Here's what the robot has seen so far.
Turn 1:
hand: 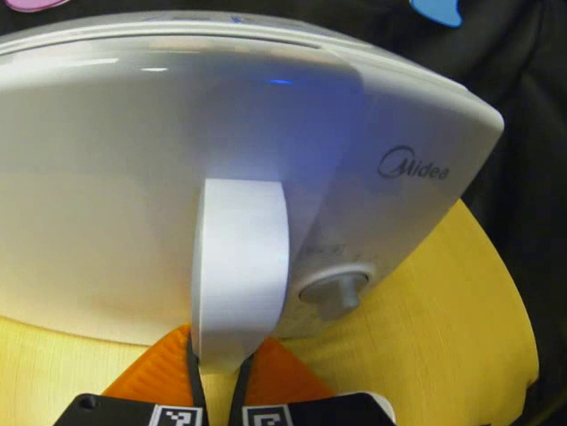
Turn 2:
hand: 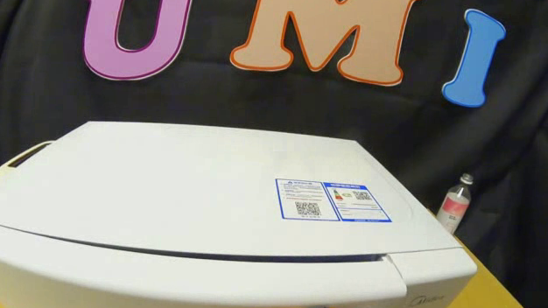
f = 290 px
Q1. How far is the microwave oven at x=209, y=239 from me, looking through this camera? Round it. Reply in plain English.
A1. From where the picture was taken, the microwave oven at x=209, y=239 is about 15 centimeters away.

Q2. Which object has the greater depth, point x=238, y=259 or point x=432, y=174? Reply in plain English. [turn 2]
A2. Seen from the camera, of point x=238, y=259 and point x=432, y=174 the further one is point x=432, y=174.

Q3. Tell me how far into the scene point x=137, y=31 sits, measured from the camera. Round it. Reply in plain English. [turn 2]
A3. From the lens, point x=137, y=31 is about 48 centimeters away.

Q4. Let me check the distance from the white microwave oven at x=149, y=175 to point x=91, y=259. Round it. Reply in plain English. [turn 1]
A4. Straight-line distance, the white microwave oven at x=149, y=175 to point x=91, y=259: 5 centimeters.

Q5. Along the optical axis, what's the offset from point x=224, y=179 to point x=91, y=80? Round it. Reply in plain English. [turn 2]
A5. The depth of point x=91, y=80 exceeds that of point x=224, y=179 by 30 centimeters.

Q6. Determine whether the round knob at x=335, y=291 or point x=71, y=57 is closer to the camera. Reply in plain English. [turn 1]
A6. Between point x=71, y=57 and the round knob at x=335, y=291, the nearer to the camera turns out to be point x=71, y=57.

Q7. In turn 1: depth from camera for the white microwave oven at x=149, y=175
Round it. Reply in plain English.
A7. Judging by eye, the white microwave oven at x=149, y=175 is 7 centimeters from the camera.

